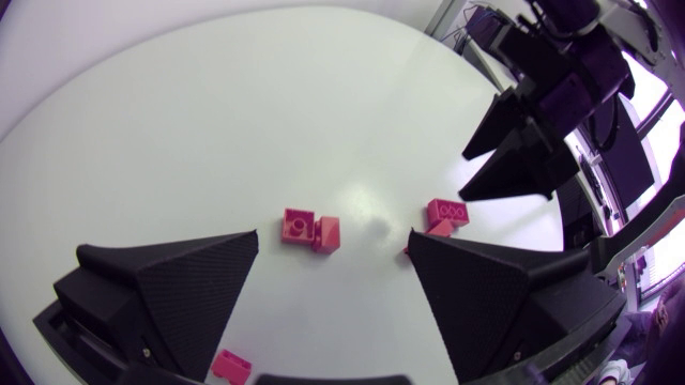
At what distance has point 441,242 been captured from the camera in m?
0.08

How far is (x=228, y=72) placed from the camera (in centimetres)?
35.7

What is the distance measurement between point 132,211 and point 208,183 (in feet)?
0.34

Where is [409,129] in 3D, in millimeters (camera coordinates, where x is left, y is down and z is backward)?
(-135, -76, -401)

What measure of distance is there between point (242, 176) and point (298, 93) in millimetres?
172

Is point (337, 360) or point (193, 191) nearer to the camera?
point (337, 360)

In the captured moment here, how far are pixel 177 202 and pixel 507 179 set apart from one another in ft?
1.04

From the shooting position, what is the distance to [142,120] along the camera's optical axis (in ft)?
0.88

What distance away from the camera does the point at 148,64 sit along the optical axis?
0.32 meters

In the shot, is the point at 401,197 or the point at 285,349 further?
the point at 401,197

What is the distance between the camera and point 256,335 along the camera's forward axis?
0.19 metres

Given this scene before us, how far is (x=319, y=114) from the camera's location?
35.8 cm

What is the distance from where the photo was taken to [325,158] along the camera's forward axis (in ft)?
1.05

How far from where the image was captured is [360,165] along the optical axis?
0.33 m

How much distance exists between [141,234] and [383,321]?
11.13 inches

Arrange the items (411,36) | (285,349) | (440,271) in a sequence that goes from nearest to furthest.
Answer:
1. (440,271)
2. (285,349)
3. (411,36)

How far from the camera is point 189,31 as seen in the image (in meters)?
0.40

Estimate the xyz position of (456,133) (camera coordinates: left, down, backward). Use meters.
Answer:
(-0.256, -0.083, -0.445)

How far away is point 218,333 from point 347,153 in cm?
28.6

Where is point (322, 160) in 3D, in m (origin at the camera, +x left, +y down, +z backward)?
(0.011, -0.017, -0.315)

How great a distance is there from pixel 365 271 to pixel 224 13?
2.026ft

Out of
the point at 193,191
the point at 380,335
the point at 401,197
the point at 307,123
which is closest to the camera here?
the point at 380,335
